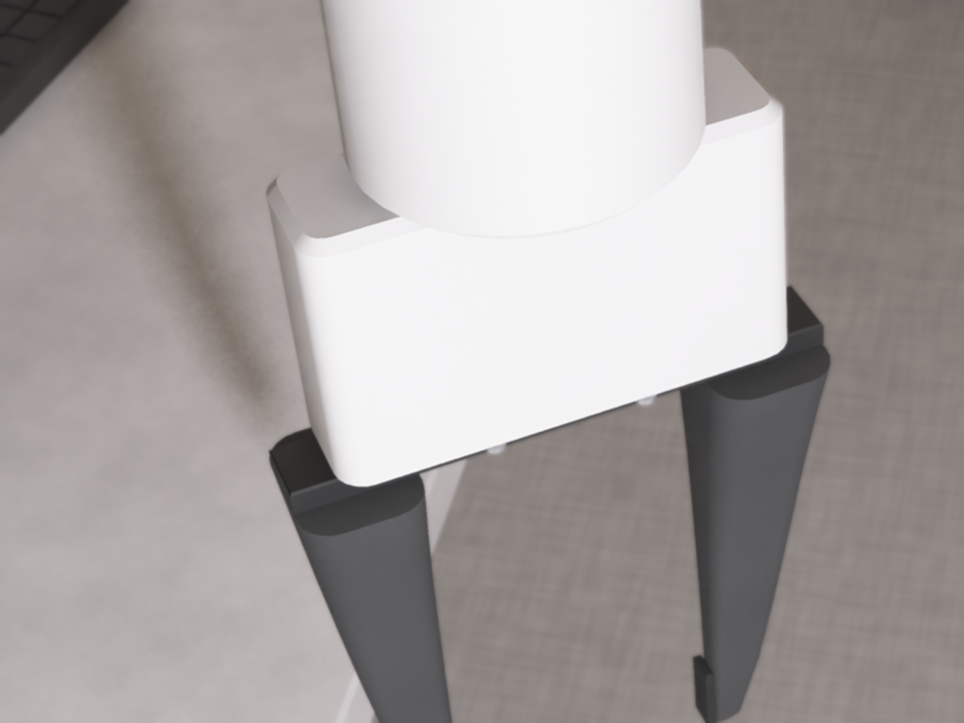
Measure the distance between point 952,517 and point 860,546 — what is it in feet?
0.229

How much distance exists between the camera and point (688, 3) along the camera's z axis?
1.409 feet

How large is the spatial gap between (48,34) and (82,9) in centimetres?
2.2

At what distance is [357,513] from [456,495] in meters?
1.221

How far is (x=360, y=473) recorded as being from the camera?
48.1cm

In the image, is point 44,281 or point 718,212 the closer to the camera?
point 718,212

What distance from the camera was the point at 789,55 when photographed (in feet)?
6.786

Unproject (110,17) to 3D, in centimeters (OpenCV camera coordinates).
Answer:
(-16.8, -15.6, 107.5)

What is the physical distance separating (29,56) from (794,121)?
106.6 centimetres

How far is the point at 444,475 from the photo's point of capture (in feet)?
2.841

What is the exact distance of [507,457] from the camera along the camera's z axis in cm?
173.3

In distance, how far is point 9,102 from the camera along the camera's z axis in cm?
101.8

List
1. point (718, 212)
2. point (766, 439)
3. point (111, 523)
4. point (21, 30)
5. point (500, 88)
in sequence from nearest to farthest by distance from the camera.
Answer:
point (500, 88)
point (718, 212)
point (766, 439)
point (111, 523)
point (21, 30)

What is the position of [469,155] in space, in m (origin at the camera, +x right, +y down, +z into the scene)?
(-0.002, -0.037, 0.426)

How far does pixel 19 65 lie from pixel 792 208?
3.247 ft

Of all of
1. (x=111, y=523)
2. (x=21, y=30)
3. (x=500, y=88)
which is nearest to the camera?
(x=500, y=88)

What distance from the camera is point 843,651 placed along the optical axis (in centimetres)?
157.6

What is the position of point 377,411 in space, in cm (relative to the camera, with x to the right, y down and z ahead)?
(-2.1, 1.0, 47.2)

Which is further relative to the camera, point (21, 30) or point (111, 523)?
point (21, 30)

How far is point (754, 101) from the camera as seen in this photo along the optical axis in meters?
0.467

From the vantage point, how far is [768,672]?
61.71 inches

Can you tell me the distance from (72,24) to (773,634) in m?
0.735
